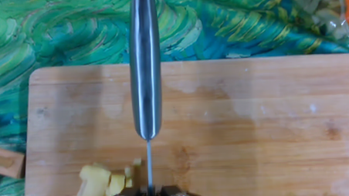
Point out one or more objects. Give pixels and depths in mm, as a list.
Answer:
- knife (145, 59): 169 mm

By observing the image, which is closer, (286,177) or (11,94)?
(286,177)

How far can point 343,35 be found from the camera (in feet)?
1.055

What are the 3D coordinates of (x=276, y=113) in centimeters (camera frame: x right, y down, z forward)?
(8.7, 1.3, 30.2)

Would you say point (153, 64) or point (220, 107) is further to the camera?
point (220, 107)

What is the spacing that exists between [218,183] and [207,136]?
40 millimetres

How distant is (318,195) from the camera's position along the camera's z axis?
0.286 meters

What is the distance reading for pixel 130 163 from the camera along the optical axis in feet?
0.956

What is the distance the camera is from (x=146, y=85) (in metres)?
0.169

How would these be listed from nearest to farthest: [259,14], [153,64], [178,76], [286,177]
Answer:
[153,64]
[286,177]
[178,76]
[259,14]

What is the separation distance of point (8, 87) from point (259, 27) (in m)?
0.238

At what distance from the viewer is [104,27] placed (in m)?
0.332

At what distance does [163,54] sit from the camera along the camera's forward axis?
33.1cm

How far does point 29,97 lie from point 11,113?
2.4cm

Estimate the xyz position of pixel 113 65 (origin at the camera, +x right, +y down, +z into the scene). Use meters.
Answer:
(-0.055, -0.030, 0.314)

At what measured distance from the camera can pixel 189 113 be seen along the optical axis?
0.302 m

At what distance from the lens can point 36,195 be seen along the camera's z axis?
0.284m

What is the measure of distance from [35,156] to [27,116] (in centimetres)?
4.0
